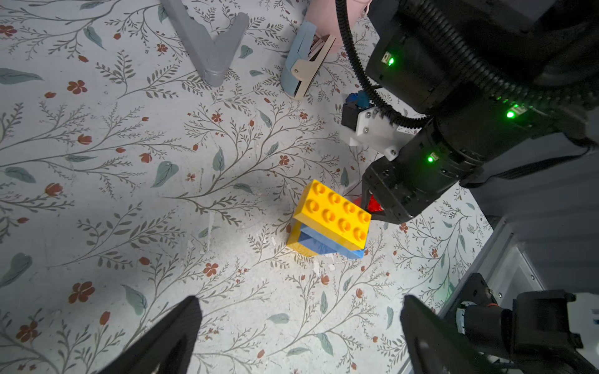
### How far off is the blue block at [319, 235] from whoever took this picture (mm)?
194

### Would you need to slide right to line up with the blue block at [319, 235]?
yes

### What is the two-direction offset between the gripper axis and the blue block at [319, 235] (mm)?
18 to the right; 37 down

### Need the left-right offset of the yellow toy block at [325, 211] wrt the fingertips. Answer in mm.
22 to the right

